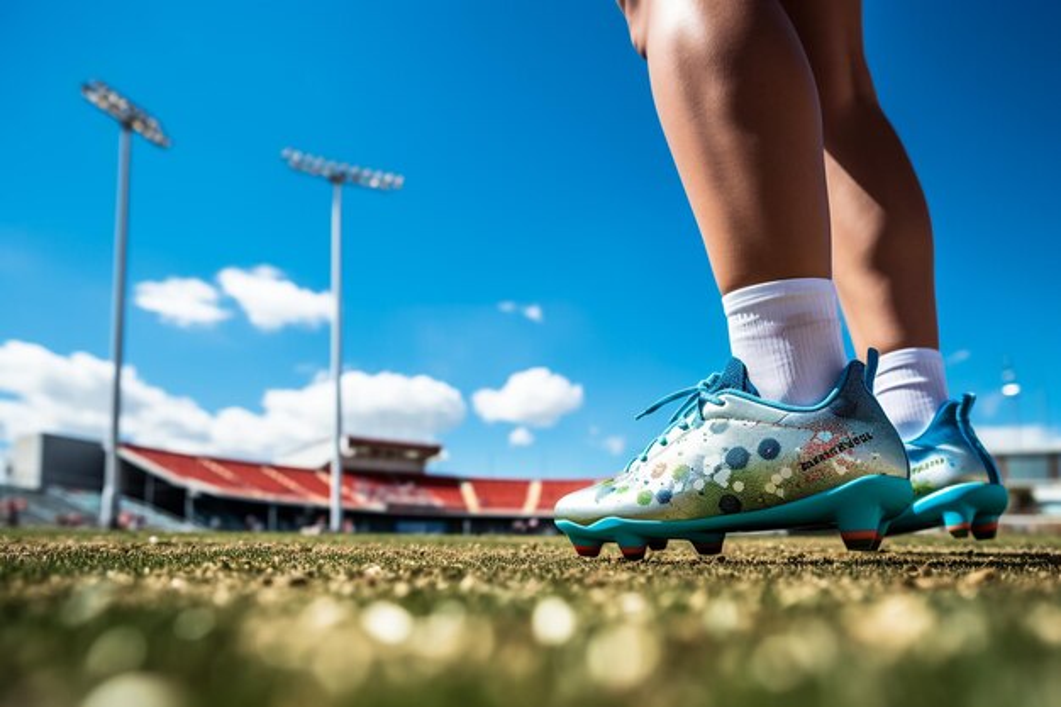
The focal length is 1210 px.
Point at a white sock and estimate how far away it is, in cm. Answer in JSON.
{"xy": [787, 338], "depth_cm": 91.3}
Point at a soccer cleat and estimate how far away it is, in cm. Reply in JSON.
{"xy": [749, 470], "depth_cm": 89.8}
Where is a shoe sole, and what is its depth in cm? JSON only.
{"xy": [709, 533], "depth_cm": 93.4}
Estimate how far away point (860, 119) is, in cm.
125.4
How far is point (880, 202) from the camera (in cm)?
123.4
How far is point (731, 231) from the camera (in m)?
0.886
